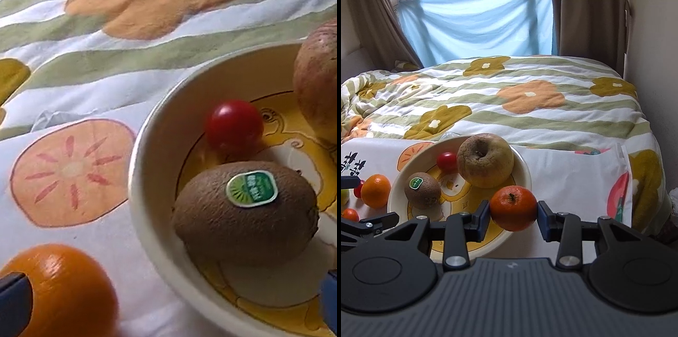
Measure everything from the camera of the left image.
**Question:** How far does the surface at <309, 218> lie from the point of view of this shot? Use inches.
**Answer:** approx. 8 in

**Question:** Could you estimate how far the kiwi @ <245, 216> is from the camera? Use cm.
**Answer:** approx. 19 cm

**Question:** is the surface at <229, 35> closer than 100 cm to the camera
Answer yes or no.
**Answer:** yes

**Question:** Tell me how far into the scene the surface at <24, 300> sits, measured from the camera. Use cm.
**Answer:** approx. 14 cm

